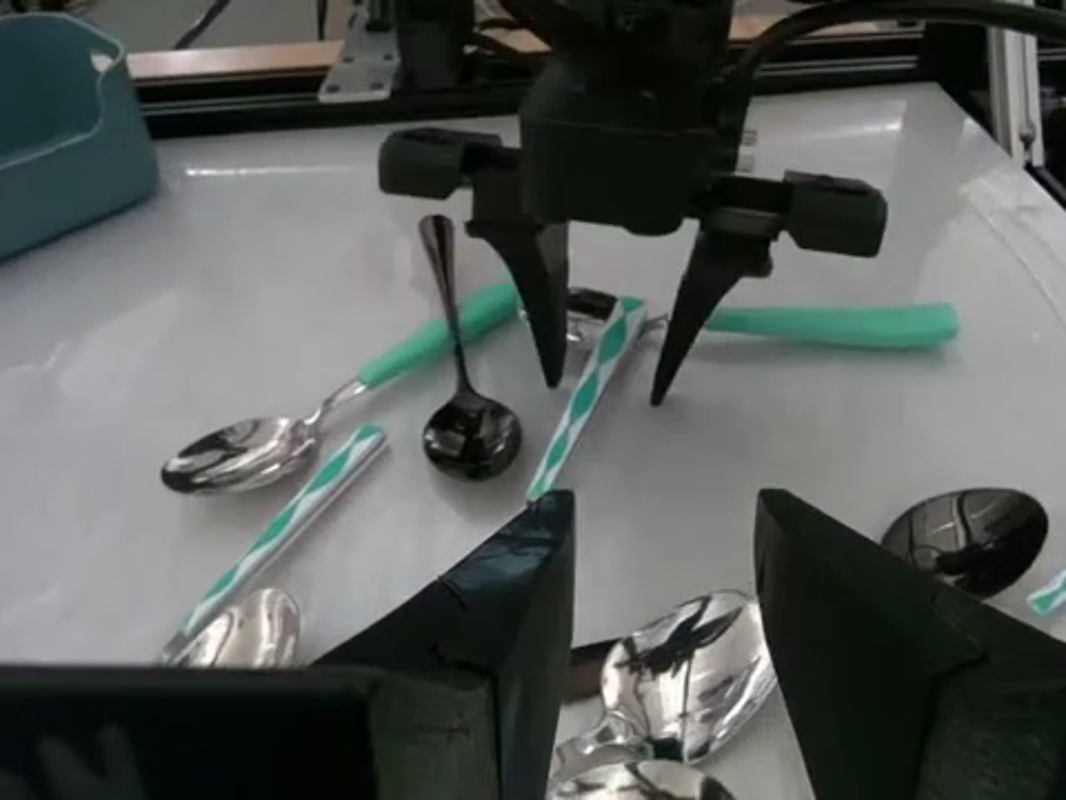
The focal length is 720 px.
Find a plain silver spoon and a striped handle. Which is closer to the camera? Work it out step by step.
Plain silver spoon: at (689, 676), depth ≈ 20.1 cm
Striped handle: at (363, 445), depth ≈ 28.5 cm
Compare the depths: 20.1 < 28.5
Answer: plain silver spoon
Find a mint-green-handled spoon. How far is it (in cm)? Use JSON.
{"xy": [256, 452], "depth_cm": 27.4}
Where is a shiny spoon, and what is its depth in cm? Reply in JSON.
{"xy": [971, 536], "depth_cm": 23.0}
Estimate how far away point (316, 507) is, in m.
0.270
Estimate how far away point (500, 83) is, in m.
0.492
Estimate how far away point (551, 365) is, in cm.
30.1
